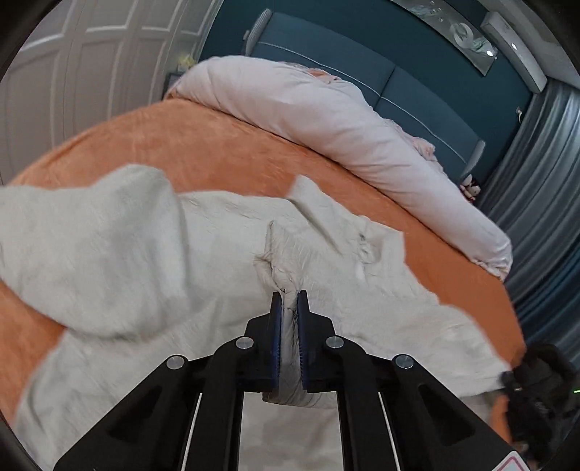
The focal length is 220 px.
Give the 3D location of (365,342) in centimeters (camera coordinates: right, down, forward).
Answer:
(8.3, 11.2, 22.6)

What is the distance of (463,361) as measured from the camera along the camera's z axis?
0.805 ft

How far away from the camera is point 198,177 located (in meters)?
0.34

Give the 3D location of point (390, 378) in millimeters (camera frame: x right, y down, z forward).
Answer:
(34, 46, 62)

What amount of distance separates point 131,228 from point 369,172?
2.058 feet

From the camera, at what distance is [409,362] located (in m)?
0.06

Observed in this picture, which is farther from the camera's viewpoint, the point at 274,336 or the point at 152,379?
the point at 274,336

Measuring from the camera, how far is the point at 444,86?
3.365 ft

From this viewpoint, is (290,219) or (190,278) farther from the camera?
(290,219)

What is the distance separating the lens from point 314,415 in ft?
0.47

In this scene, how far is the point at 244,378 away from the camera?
2.54 inches

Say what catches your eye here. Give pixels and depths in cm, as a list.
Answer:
- large off-white garment [203,254]: 22.3 cm
- orange bed cover [225,145]: 46.4 cm
- blue headboard [399,83]: 107.1 cm
- rolled white duvet [344,120]: 56.8 cm

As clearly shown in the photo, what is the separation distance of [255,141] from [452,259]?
707 millimetres

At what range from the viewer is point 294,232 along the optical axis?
0.29 meters

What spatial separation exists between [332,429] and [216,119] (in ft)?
2.34

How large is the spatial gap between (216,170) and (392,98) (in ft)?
4.47

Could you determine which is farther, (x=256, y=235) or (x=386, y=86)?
(x=386, y=86)

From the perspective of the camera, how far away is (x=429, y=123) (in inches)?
45.74
